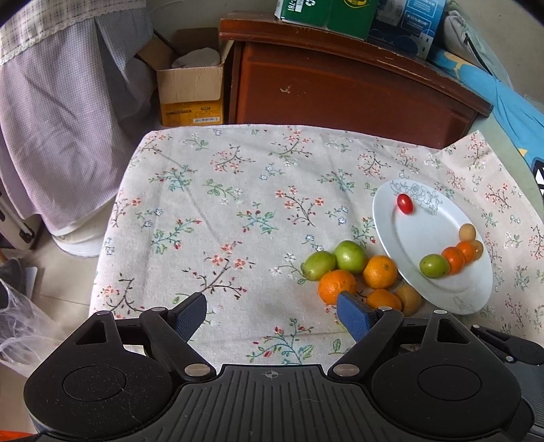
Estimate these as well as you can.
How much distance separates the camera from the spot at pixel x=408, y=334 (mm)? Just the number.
82
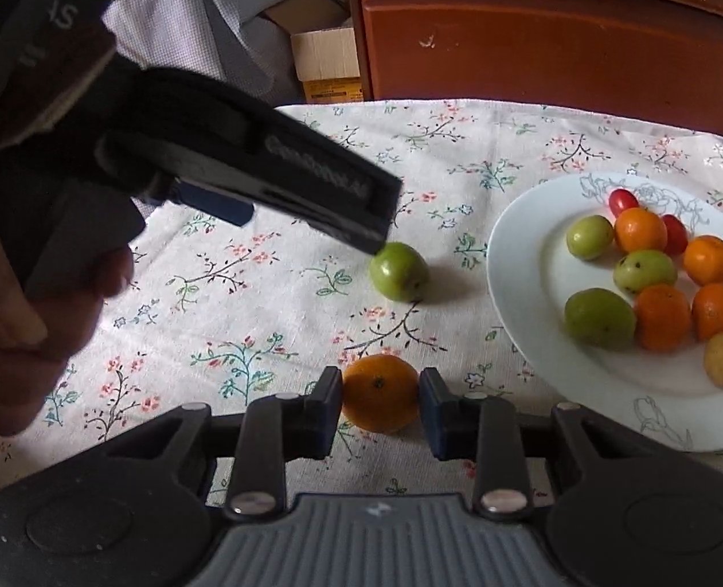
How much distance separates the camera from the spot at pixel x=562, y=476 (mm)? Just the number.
71
